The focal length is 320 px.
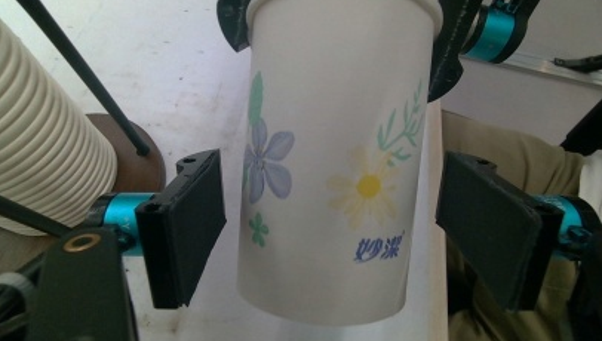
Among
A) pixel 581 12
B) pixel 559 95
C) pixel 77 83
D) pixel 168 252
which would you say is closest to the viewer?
pixel 168 252

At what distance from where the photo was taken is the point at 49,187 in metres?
0.16

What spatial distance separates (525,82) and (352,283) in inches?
49.08

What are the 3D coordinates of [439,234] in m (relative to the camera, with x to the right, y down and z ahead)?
(0.089, 0.042, 0.207)

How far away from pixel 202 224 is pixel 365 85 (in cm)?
5.7

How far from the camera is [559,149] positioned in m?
0.35

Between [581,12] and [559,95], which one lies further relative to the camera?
[581,12]

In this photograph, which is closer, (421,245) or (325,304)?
(325,304)

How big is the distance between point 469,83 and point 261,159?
1128 mm

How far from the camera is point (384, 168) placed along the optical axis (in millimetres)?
83

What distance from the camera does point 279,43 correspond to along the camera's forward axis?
0.270ft

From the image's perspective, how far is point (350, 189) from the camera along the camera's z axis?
0.262 feet

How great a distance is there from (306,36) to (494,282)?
7.4 cm

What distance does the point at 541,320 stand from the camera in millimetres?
261

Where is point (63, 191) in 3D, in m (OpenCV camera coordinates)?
(-0.122, 0.011, 0.165)

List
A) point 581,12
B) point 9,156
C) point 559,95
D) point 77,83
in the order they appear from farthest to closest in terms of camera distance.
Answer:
point 581,12, point 559,95, point 77,83, point 9,156

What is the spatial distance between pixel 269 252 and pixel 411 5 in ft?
0.24

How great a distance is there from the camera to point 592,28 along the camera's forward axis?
1.18m

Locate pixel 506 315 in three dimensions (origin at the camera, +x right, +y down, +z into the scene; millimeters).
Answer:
(182, 128, 283)

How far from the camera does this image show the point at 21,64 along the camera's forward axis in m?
0.13

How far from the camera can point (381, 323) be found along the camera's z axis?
183 millimetres

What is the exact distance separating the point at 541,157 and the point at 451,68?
0.32 m

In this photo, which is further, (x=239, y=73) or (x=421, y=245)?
(x=239, y=73)
